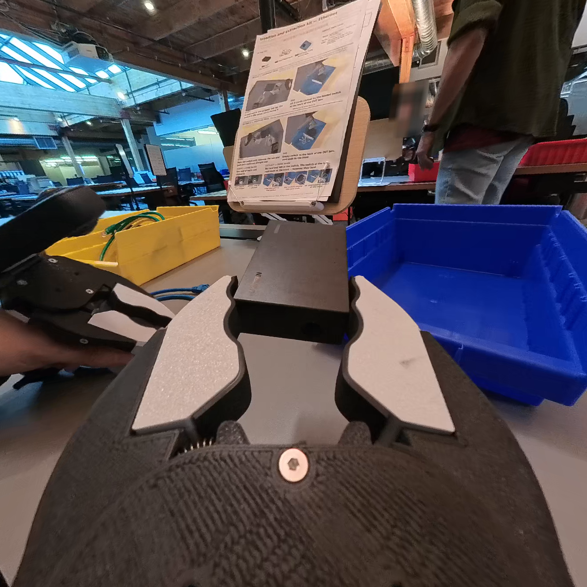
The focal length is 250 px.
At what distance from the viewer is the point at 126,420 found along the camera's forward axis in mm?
61

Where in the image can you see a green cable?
[127, 225]

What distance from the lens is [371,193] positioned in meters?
1.72

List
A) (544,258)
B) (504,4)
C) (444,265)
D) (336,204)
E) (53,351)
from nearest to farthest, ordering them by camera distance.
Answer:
(53,351)
(544,258)
(444,265)
(336,204)
(504,4)

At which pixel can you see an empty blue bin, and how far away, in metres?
[476, 365], 0.179 metres

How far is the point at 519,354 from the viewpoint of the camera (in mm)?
165

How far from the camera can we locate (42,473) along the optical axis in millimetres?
172

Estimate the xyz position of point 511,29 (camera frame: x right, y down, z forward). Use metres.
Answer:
(0.747, -0.905, 0.845)

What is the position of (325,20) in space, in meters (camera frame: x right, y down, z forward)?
(0.072, -0.613, 0.552)

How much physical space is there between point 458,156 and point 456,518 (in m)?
1.41

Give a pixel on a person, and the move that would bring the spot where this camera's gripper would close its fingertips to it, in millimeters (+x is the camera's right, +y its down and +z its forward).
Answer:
(492, 95), offset (753, -742, 788)

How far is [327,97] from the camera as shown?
0.52 metres

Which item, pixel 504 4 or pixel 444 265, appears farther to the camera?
pixel 504 4

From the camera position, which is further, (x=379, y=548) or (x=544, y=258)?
(x=544, y=258)

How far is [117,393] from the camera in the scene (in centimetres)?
6.8

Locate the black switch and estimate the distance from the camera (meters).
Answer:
(295, 260), 0.126 meters

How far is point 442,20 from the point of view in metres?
4.67

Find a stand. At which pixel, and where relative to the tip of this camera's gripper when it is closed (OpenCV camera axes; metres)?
[362, 136], offset (0.135, -0.301, 0.340)

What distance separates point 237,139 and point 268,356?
0.60m

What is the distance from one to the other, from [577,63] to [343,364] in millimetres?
7643

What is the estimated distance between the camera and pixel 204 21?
4596 mm

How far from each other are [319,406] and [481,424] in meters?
0.16

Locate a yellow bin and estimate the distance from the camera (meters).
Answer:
(165, 251), 0.497 meters
